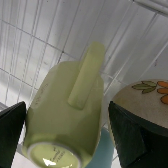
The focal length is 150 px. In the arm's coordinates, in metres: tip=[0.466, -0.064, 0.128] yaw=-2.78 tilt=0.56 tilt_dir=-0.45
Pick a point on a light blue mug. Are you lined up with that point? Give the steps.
Light blue mug: pixel (104, 156)
Going straight down, the gripper lands at: (66, 106)
Gap right in the picture ≈ 0.042 m
Gap up in the picture ≈ -0.091 m
Picture right, in the arm's axes = (cos(yaw), sin(yaw)) = (cos(-2.78), sin(-2.78)) = (-0.935, -0.354)
Picture up, in the arm's axes = (-sin(yaw), cos(yaw)) = (0.354, -0.935)
Move = gap right * picture right + gap up * picture up = 0.042 * (-0.935, -0.354) + (-0.091) * (0.354, -0.935) = (-0.071, 0.070) m
Goal = tip + move = (0.466, -0.064) + (-0.071, 0.070) = (0.395, 0.006) m
Distance to move = sqrt((-0.071)^2 + 0.070^2) = 0.100 m
Lined up (within 0.02 m)? 0.100 >= 0.02, so no
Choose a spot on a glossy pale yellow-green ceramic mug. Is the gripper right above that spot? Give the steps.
Glossy pale yellow-green ceramic mug: pixel (68, 111)
Going straight down, the gripper lands at: (66, 106)
Gap right in the picture ≈ 0.015 m
Gap up in the picture ≈ 0.015 m (measured parallel to the ground, though from here the point appears below the landing spot)
Picture right, in the arm's axes = (cos(yaw), sin(yaw)) = (cos(-2.78), sin(-2.78)) = (-0.935, -0.354)
Picture up, in the arm's axes = (-sin(yaw), cos(yaw)) = (0.354, -0.935)
Move = gap right * picture right + gap up * picture up = 0.015 * (-0.935, -0.354) + 0.015 * (0.354, -0.935) = (-0.009, -0.019) m
Goal = tip + move = (0.466, -0.064) + (-0.009, -0.019) = (0.457, -0.083) m
Distance to move = sqrt((-0.009)^2 + (-0.019)^2) = 0.021 m
Lined up (within 0.02 m)? 0.021 >= 0.02, so no
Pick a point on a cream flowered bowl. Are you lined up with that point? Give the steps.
Cream flowered bowl: pixel (152, 97)
Going straight down, the gripper lands at: (66, 106)
Gap right in the picture ≈ 0.079 m
Gap up in the picture ≈ 0.008 m
Picture right, in the arm's axes = (cos(yaw), sin(yaw)) = (cos(-2.78), sin(-2.78)) = (-0.935, -0.354)
Picture up, in the arm's axes = (-sin(yaw), cos(yaw)) = (0.354, -0.935)
Move = gap right * picture right + gap up * picture up = 0.079 * (-0.935, -0.354) + 0.008 * (0.354, -0.935) = (-0.071, -0.035) m
Goal = tip + move = (0.466, -0.064) + (-0.071, -0.035) = (0.395, -0.099) m
Distance to move = sqrt((-0.071)^2 + (-0.035)^2) = 0.079 m
Lined up (within 0.02 m)? 0.079 >= 0.02, so no
